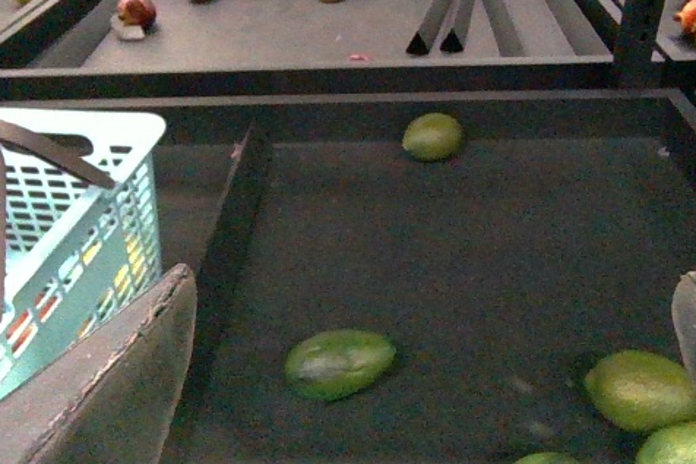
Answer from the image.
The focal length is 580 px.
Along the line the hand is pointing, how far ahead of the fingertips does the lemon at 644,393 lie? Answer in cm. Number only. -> 23.0
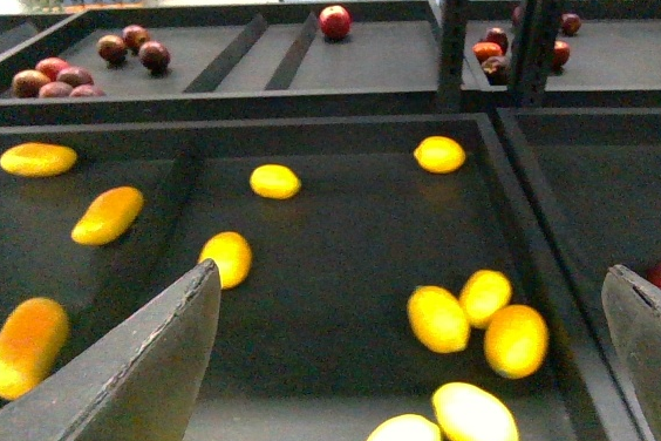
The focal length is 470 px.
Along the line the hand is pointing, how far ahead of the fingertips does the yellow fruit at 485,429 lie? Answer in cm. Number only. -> 17.9
